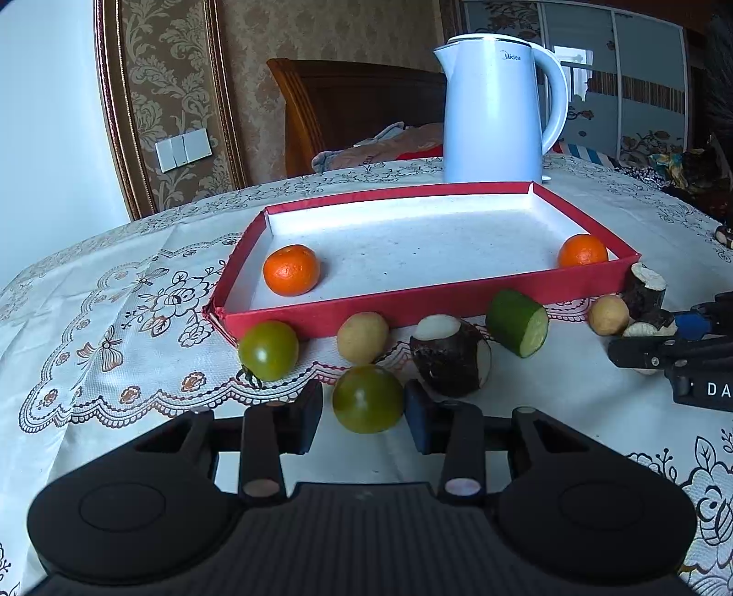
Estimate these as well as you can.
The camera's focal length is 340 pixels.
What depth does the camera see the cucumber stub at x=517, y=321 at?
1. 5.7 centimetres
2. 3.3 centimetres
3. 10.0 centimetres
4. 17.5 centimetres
4
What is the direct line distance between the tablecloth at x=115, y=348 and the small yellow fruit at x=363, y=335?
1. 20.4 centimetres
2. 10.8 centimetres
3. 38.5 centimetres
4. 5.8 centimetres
1
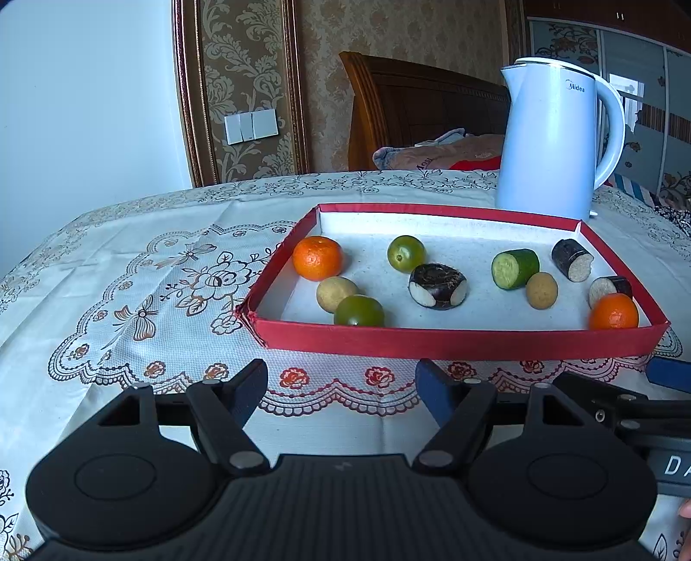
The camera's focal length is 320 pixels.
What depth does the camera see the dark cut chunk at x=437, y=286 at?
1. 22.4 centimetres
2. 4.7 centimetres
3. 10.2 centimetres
1
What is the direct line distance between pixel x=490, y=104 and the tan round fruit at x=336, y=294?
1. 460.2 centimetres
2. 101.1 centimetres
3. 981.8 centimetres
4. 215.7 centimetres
4
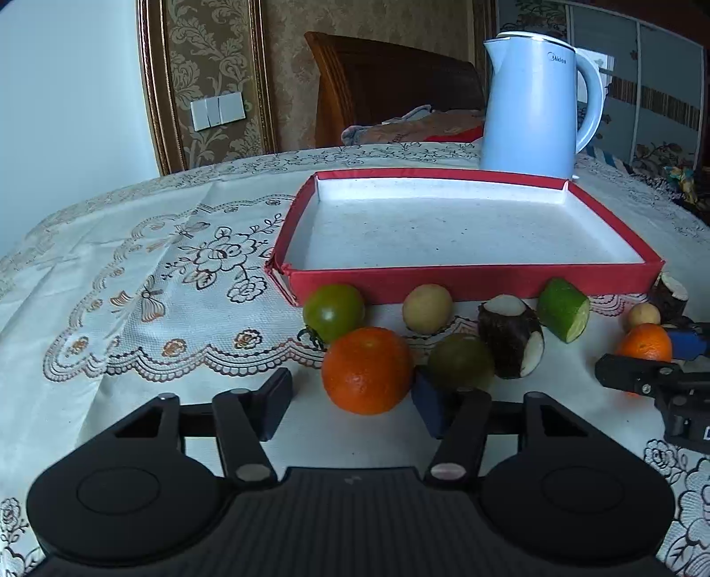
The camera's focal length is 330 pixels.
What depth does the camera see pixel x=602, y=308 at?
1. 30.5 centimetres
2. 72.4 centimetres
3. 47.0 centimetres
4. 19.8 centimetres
4
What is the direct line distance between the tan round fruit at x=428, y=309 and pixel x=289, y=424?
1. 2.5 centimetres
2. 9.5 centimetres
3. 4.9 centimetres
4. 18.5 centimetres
2
